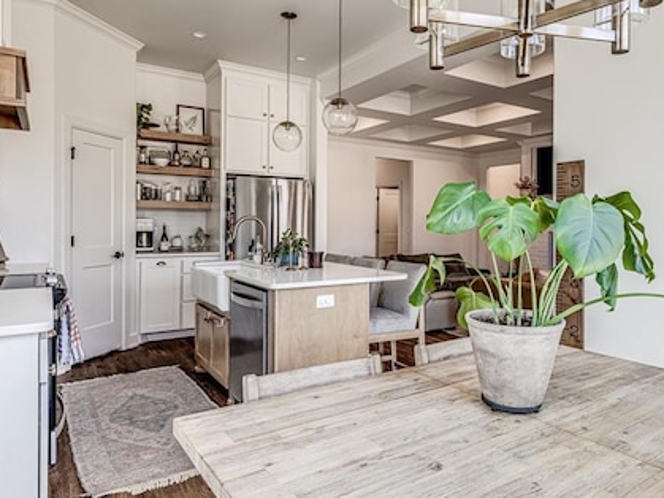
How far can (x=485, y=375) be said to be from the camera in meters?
1.28

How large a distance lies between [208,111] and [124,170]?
4.37 ft

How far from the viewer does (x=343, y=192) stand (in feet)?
27.6

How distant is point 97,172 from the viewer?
477 centimetres

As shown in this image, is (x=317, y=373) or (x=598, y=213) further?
(x=317, y=373)

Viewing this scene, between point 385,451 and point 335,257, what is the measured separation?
364cm

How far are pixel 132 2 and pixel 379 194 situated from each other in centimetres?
631

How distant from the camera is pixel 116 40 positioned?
187 inches

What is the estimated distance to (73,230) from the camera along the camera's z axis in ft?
14.8

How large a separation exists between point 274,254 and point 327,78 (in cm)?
273

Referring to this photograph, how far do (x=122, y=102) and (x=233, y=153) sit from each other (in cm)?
117

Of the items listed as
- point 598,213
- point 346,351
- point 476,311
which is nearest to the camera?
point 598,213

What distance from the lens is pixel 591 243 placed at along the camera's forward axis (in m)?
1.01

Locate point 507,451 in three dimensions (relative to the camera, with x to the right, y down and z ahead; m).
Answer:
(0.39, 0.44, 1.06)

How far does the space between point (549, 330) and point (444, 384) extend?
39 cm

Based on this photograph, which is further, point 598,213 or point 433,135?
point 433,135

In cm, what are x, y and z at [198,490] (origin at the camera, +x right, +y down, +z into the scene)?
(-62, 114, 244)

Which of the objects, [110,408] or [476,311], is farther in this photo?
[110,408]

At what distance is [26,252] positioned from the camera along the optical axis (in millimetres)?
4090

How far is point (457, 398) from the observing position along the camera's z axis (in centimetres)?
137

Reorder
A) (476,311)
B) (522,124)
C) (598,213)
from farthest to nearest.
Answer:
(522,124)
(476,311)
(598,213)

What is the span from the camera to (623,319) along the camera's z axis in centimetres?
256

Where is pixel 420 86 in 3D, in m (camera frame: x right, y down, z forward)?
(1.00, -1.83, 5.36)
